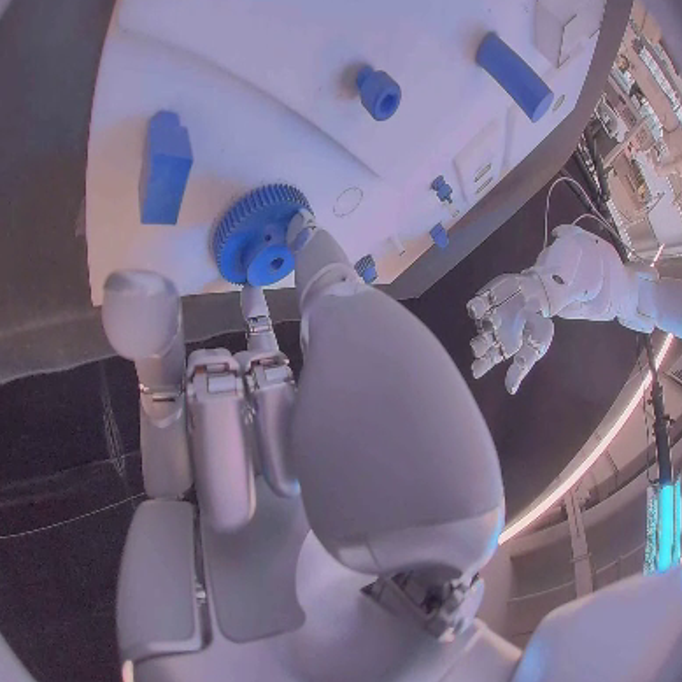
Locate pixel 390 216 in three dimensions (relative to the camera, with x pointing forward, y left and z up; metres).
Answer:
(0.204, -0.046, 0.091)

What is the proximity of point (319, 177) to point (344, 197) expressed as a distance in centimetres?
3.1

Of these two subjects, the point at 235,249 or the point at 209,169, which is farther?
the point at 235,249

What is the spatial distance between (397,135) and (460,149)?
0.10m

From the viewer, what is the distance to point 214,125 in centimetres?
6.3

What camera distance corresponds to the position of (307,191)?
0.12m

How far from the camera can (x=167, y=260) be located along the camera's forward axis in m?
0.10

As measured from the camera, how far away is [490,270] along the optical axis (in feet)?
2.41

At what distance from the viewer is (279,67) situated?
0.06m

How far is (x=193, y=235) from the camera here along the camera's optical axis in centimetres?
9.9

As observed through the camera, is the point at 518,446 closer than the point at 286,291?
No

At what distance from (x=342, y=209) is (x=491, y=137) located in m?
0.15

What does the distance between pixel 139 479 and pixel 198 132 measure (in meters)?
0.70

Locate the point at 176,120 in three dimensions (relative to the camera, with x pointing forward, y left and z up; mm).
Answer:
(48, 50, 54)

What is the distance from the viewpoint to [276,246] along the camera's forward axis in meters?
0.11

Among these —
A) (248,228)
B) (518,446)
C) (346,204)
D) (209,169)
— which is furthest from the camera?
(518,446)

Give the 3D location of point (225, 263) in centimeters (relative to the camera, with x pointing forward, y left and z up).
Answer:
(11.0, 5.9, 3.2)

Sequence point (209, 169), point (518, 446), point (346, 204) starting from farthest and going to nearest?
point (518, 446), point (346, 204), point (209, 169)

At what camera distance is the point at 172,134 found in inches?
1.78

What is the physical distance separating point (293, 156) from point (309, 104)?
0.086 ft

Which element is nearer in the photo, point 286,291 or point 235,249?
point 235,249

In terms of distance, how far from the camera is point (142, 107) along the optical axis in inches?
1.62

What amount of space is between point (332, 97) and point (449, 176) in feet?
0.55
